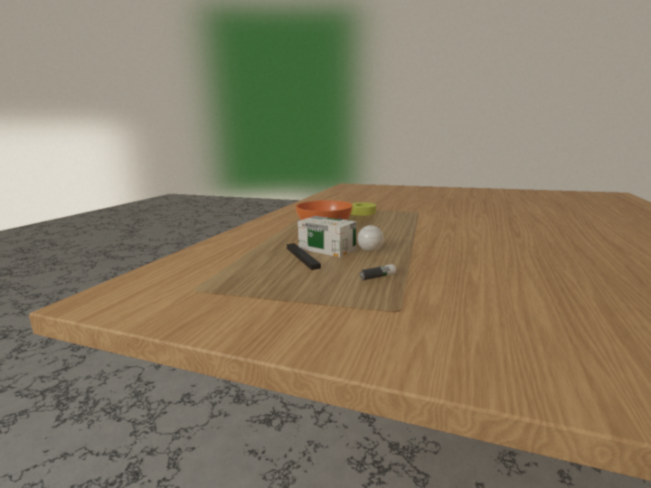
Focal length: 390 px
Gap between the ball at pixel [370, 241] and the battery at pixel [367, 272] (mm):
81 millimetres
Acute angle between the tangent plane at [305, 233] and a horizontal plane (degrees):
90 deg
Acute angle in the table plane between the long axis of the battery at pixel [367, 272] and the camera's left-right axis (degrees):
25 deg
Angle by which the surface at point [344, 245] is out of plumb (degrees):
0 deg
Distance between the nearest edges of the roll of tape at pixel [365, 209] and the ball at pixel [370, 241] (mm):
254 millimetres
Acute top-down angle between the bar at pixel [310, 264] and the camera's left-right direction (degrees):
67 deg
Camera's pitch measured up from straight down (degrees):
74 deg
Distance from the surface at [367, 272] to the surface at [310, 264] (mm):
90 millimetres
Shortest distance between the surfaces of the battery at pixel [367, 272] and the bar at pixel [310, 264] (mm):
66 millimetres
